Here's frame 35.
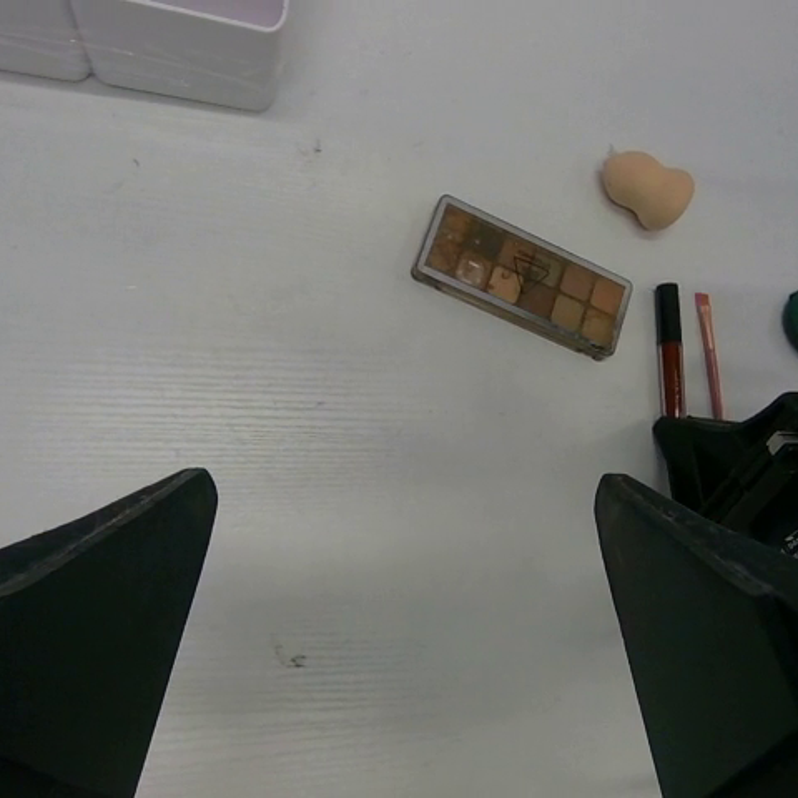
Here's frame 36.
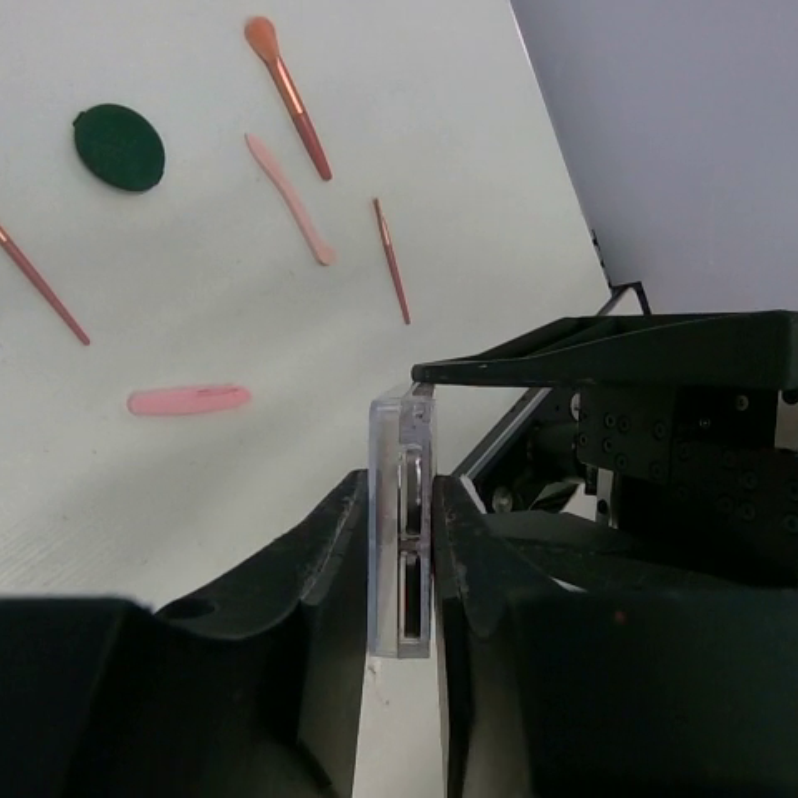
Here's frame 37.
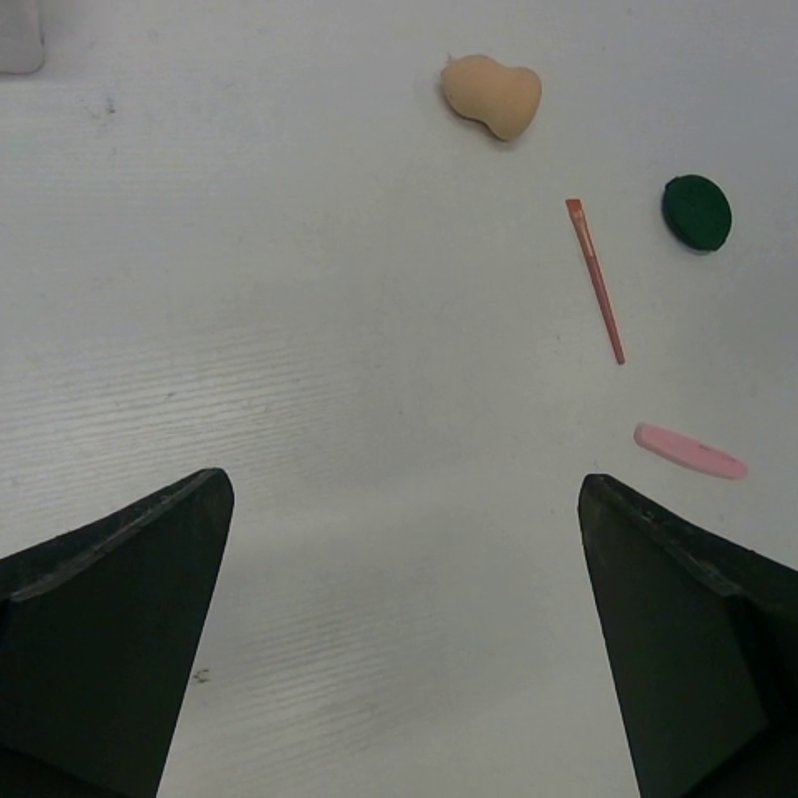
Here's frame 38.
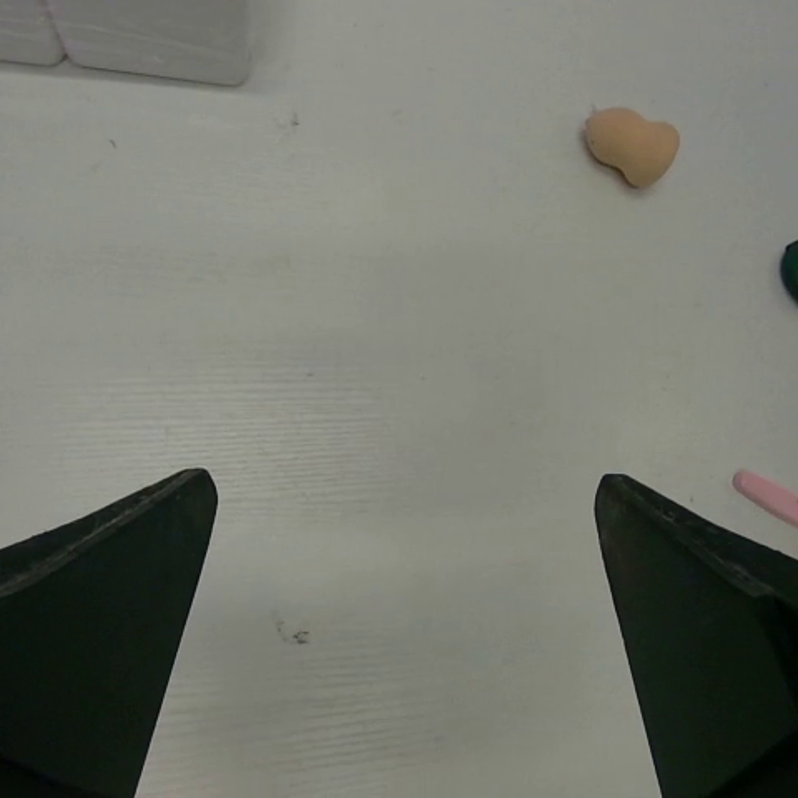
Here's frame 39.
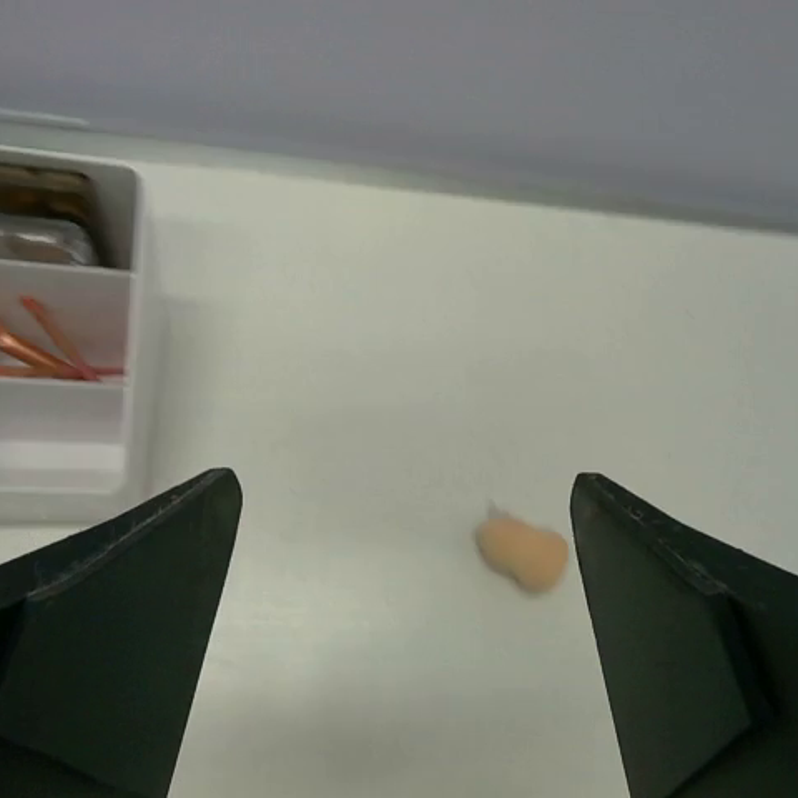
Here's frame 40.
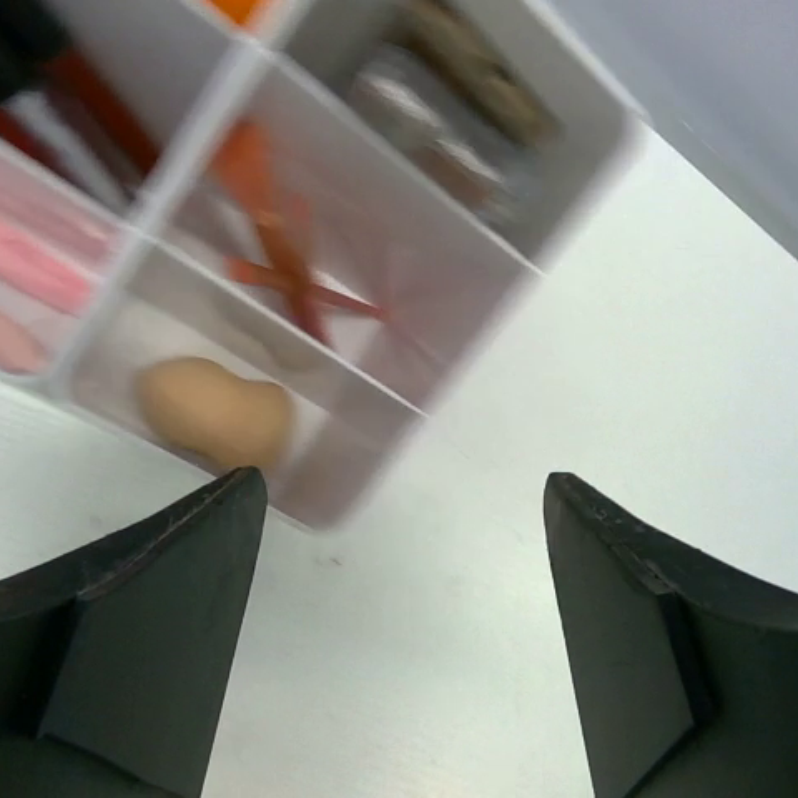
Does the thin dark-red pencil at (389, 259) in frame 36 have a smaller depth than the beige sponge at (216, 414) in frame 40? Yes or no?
No.
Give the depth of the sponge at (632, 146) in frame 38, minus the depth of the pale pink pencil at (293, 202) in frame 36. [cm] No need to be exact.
-9 centimetres.
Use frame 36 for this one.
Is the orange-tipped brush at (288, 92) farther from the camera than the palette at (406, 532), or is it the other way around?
The orange-tipped brush.
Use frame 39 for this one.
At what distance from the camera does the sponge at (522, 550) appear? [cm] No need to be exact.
39 centimetres.
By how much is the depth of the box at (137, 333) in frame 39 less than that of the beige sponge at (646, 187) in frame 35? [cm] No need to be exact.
7 centimetres.
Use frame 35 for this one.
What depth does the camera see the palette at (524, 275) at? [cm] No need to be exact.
38 centimetres.
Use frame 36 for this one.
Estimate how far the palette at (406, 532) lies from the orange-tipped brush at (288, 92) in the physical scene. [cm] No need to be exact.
43 centimetres.
